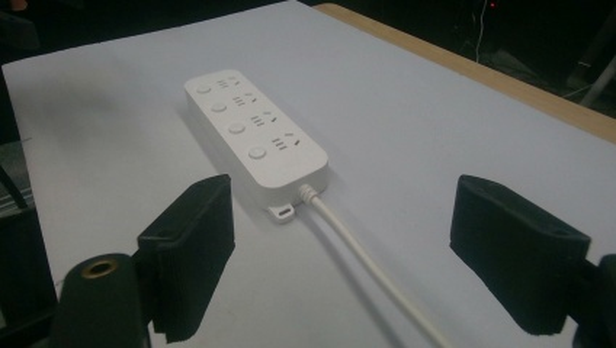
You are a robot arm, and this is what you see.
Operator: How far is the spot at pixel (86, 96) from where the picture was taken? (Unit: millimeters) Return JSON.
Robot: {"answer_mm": 390}
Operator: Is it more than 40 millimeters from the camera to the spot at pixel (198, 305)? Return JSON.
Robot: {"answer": true}
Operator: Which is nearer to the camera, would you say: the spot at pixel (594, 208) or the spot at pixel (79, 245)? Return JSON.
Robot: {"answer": "spot at pixel (79, 245)"}
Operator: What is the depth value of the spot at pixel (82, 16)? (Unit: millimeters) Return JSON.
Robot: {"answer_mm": 508}
